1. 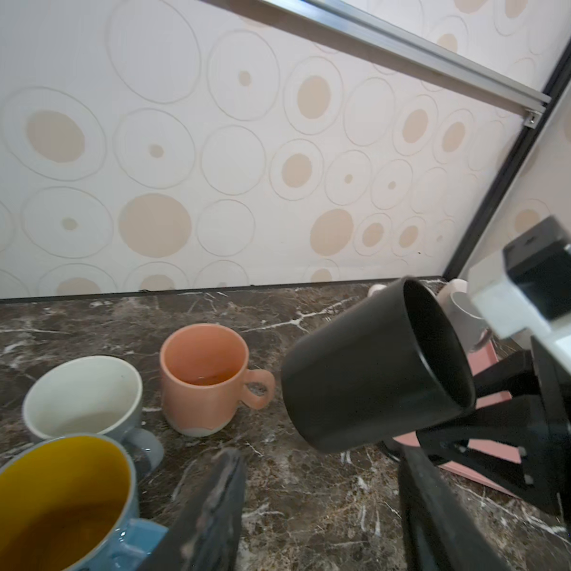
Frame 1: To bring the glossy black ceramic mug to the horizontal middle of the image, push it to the left.
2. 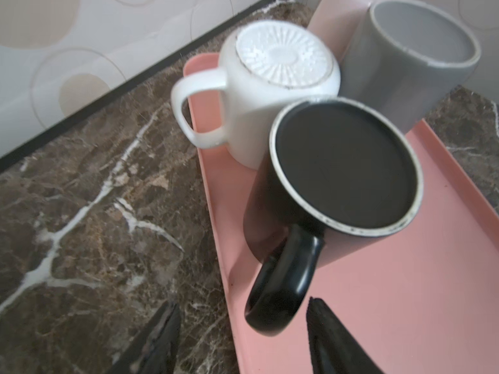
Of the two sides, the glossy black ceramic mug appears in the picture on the right.
